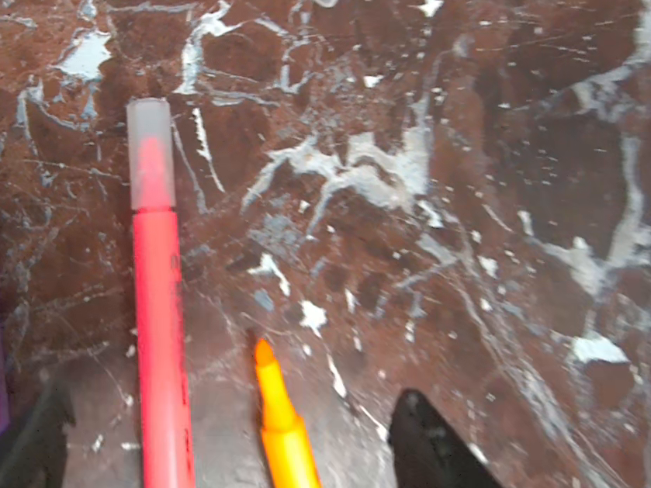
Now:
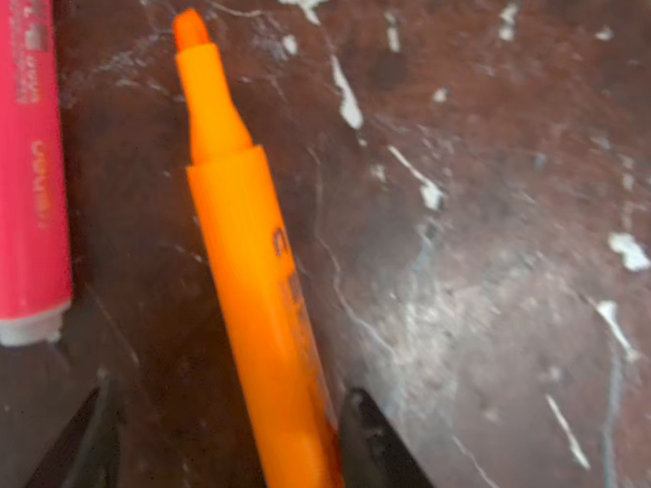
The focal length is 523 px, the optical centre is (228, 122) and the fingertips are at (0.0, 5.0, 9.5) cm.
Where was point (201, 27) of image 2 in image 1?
[270, 352]
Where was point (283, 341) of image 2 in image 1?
out of view
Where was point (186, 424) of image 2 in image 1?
out of view
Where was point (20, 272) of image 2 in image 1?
out of view
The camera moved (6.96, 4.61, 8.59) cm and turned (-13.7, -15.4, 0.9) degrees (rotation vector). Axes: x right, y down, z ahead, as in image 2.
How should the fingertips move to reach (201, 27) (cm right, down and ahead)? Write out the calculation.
Match in image 1: (270, 352)
Lens distortion: small
Without the rotation = (270, 352) rotated by (13.7, 15.4, -0.9) degrees = (413, 221)
Shift in x = 413 - 201 = 212 px
Pixels from centre = 413 - 228 = 185 px
Depth = (focal length * move right - pixels from centre * move ahead) / shift = (523 * 6.96 - 185 * 8.59) / 212 = (3640.08 - 1589.15) / 212 = 2050.93 / 212 = 9.7 cm
Right of the camera = (x - centre x) * depth / focal length = (201 - 228) * 9.7 / 523 = -0.5 cm
Down from the camera = (y - centre y) * depth / focal length = (27 - 122) * 9.7 / 523 = -1.8 cm
Offset = (right, down, depth) - fingertips = (-0.5, -1.8, 9.7) - (0.0, 5.0, 9.5) = (-0.5, -6.8, 0.2) cm
If I closed now, would that point be between the fingertips? no
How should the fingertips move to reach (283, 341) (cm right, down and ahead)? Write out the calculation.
Match in image 1: out of view, so can't triangulate
Depth by eye ≈ 9.3 cm
Right of the camera ≈ 1.0 cm
Down from the camera ≈ 3.7 cm
Offset = (right, down, depth) - fingertips = (1.0, 3.7, 9.3) - (0.0, 5.0, 9.5) = (1.0, -1.3, -0.2) cm
If I closed now, would that point be between the fingertips? maybe
